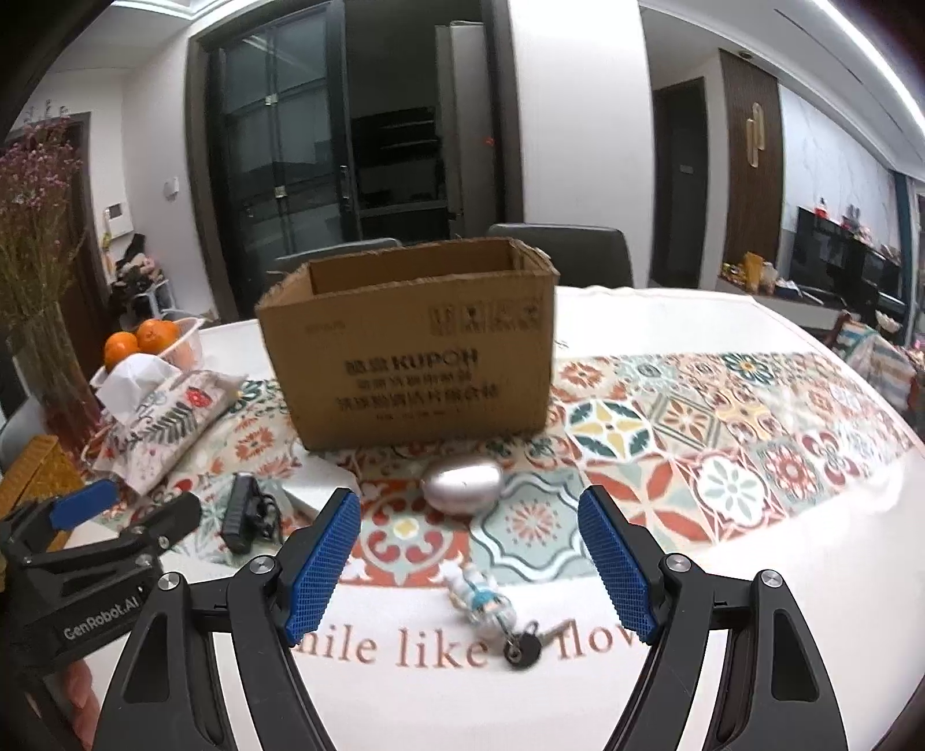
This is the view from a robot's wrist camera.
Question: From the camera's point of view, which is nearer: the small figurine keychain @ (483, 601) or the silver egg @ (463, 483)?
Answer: The small figurine keychain.

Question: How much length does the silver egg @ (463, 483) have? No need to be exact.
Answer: Approximately 2 inches.

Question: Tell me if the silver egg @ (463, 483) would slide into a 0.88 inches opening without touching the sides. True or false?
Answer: False.

